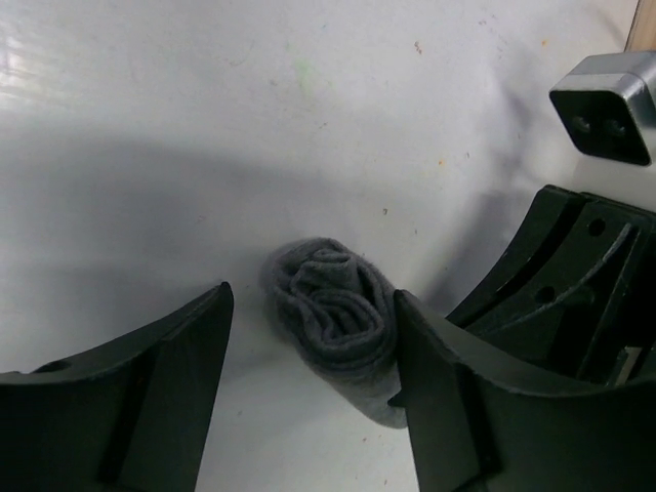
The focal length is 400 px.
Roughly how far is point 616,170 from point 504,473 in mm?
301

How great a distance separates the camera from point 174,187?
0.133 metres

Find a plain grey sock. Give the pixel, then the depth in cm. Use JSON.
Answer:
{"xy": [333, 318], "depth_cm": 15.5}

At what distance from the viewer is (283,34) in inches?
5.63

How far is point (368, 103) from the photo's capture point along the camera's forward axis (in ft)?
0.562

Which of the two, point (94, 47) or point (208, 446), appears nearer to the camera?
point (94, 47)

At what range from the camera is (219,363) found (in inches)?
5.48

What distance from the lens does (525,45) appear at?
22.5 centimetres

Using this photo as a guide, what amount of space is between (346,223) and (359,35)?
77 mm

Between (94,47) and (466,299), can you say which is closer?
(94,47)

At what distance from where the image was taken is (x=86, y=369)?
72 millimetres

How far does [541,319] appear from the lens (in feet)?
0.553

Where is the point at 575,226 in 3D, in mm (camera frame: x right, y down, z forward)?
(105, -10, 168)

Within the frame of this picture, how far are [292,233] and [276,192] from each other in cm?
1.9

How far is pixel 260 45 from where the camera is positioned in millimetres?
139

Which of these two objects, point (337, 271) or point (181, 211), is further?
point (337, 271)

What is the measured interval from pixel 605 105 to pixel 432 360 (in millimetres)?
140

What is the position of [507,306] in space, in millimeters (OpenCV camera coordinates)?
(79, 25, 173)
